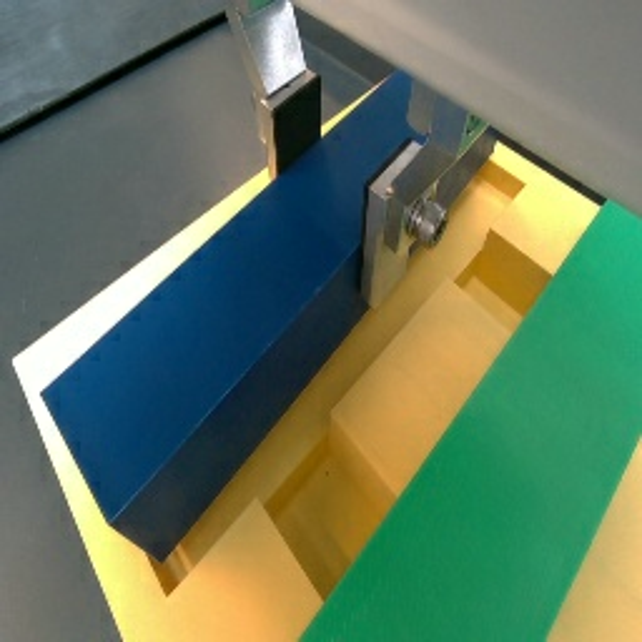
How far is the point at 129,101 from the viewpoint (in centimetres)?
33.4

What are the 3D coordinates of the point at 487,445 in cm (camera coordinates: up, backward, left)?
(-2.5, -10.4, -4.6)

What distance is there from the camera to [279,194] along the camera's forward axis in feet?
0.440

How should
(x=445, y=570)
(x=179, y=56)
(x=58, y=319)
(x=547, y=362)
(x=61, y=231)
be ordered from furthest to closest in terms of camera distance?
(x=179, y=56) → (x=61, y=231) → (x=58, y=319) → (x=547, y=362) → (x=445, y=570)

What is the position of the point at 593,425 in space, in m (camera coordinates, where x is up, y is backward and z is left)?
(-0.021, -0.105, -0.076)

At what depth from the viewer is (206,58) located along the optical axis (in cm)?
36.3

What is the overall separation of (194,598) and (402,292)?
4.71 inches

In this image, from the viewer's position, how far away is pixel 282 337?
0.112 metres

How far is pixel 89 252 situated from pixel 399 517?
9.50 inches

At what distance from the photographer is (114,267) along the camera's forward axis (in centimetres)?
24.7

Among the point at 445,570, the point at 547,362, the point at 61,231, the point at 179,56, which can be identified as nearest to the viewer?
the point at 445,570

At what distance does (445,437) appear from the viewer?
105 millimetres

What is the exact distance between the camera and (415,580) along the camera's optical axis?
3.52 inches

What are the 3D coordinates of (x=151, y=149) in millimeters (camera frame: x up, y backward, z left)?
(100, -302, 126)

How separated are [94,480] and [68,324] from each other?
0.281 ft

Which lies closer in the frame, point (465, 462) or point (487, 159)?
point (465, 462)

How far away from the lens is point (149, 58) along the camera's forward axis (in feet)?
1.198

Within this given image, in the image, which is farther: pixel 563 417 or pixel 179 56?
pixel 179 56

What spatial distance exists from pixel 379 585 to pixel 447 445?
0.033 metres

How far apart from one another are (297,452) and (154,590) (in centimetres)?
5.6

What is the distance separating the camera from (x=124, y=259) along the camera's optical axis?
0.820ft

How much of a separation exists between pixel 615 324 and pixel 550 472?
0.158 ft

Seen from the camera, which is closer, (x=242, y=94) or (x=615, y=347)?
(x=615, y=347)
